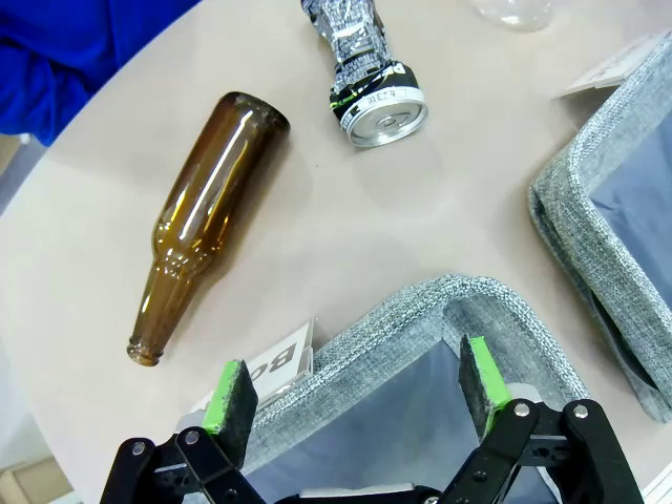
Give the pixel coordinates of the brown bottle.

206,210

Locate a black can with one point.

369,80

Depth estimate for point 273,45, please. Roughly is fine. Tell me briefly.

Roughly 0.28m from the viewpoint.

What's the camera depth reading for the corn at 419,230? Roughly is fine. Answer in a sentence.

I can't find the corn in this picture.

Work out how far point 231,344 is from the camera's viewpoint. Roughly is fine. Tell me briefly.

About 0.26m.

